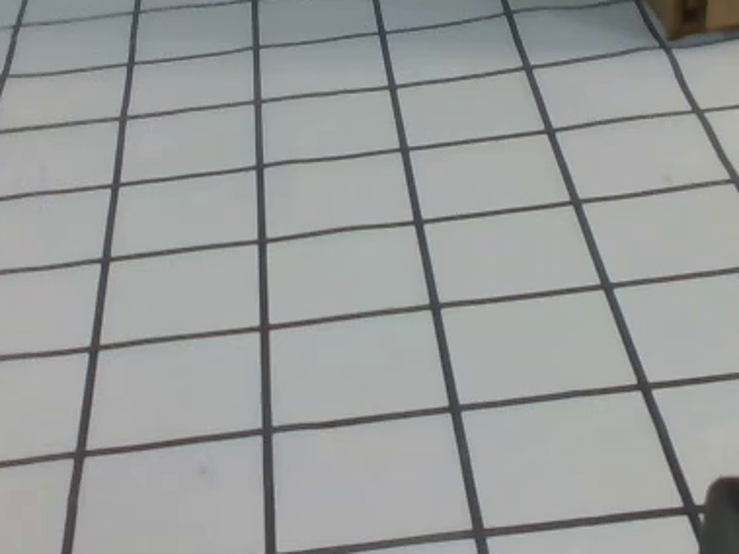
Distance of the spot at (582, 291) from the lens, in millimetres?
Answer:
294 mm
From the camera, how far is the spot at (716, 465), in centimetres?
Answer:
24.7 cm
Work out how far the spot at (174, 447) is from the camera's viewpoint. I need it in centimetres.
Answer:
27.0 cm
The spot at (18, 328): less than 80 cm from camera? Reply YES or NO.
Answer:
YES
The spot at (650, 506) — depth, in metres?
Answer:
0.241 m
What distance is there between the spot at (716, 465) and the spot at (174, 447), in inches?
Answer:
4.7 in
